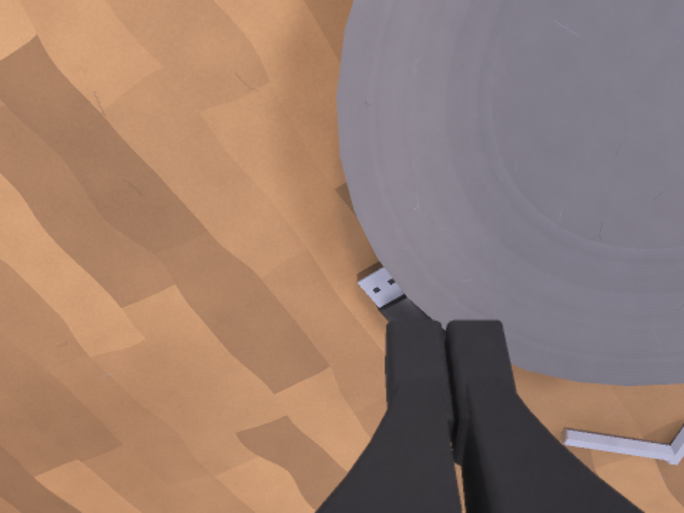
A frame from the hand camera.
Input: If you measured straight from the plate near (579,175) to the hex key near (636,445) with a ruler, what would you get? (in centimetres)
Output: 11.6 centimetres
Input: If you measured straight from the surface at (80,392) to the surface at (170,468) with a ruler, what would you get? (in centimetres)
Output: 4.7 centimetres
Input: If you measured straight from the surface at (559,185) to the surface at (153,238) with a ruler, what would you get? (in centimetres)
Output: 11.7 centimetres
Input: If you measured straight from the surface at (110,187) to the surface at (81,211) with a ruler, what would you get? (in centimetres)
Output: 1.2 centimetres
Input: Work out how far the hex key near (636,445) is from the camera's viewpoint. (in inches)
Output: 10.6 inches
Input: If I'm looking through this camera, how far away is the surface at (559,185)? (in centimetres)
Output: 20.8 centimetres
